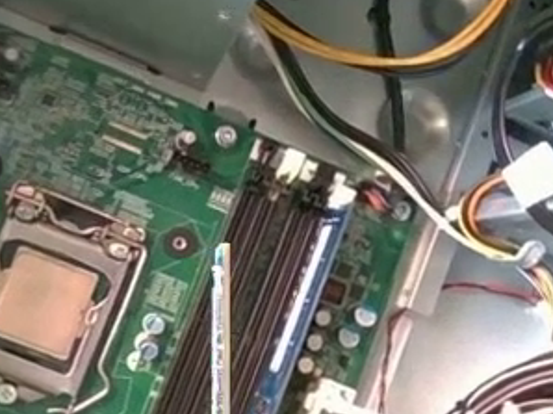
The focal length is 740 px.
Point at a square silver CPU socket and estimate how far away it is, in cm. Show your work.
Pixel: (58, 281)
Endpoints: (19, 386), (84, 204)
Size in the image = sqrt((84 - 19)^2 + (386 - 204)^2) = 193 px
Physical size ≈ 6.8 cm
Distance from the camera = focal length * physical size / size in the image = 740 * 6.8 / 193 = 26.1 cm
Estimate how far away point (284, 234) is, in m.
0.270
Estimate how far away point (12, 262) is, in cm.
25.9
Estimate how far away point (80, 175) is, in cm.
26.9
